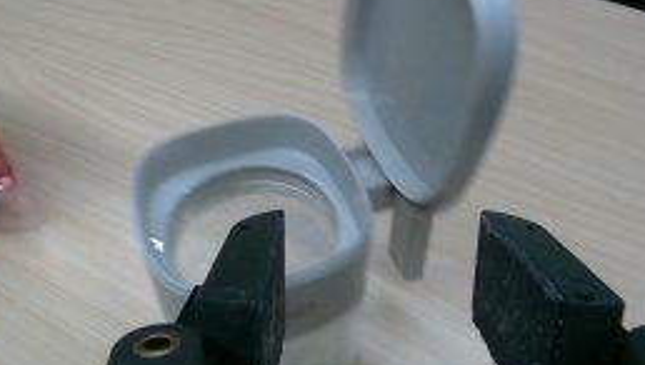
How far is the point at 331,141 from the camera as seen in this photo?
0.652ft

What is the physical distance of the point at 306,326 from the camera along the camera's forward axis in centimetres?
17.7

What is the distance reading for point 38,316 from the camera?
0.852ft

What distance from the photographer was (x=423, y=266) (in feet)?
0.87

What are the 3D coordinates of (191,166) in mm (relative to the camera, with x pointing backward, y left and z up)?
(-202, 48, 6)

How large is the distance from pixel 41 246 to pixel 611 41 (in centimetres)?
44.0

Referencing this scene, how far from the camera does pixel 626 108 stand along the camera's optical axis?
1.262ft

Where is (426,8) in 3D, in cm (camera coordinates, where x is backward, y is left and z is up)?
(-15.6, -2.9, 4.9)

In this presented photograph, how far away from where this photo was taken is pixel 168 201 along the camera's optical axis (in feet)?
0.65

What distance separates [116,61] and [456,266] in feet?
0.91

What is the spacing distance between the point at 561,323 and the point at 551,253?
1.5cm

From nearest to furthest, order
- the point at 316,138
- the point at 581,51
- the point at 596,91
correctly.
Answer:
the point at 316,138 < the point at 596,91 < the point at 581,51

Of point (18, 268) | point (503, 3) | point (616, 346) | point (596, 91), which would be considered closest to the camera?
point (616, 346)

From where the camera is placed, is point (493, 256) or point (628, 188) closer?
point (493, 256)

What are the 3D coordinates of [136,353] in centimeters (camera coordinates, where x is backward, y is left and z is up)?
(-6.7, 2.3, -2.2)

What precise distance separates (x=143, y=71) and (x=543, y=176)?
0.916 ft

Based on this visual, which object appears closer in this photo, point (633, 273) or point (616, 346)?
point (616, 346)

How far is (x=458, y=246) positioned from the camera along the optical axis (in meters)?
0.30

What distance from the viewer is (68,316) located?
26.0cm

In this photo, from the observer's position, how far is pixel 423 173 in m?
0.17

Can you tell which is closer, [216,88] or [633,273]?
[633,273]

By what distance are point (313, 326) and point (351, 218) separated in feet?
0.13

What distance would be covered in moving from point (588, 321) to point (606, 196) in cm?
29.1
